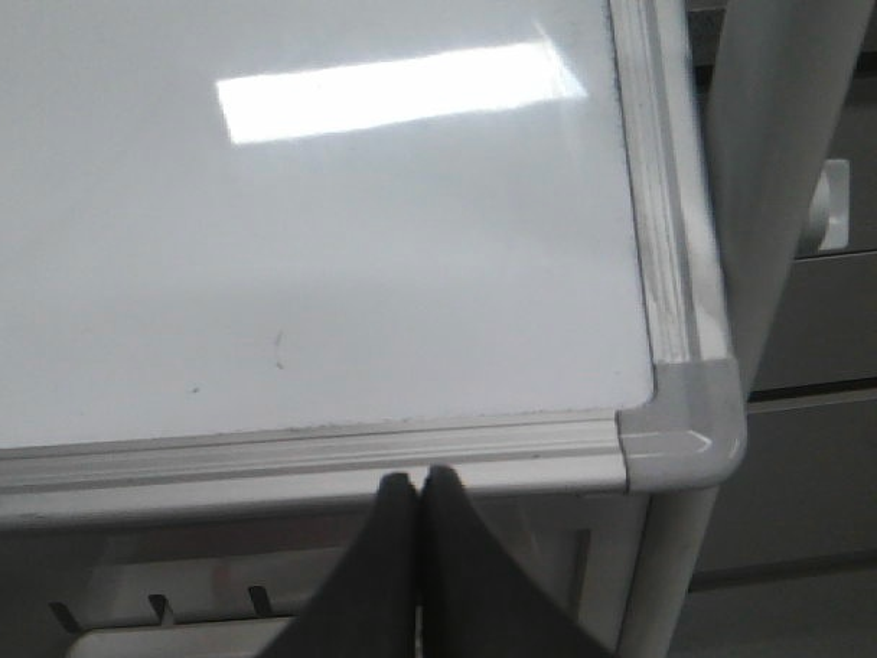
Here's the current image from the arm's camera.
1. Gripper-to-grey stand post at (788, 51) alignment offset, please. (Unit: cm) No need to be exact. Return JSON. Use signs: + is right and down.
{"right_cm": 8, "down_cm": -7}
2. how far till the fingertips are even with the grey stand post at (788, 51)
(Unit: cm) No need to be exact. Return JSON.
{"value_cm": 6}
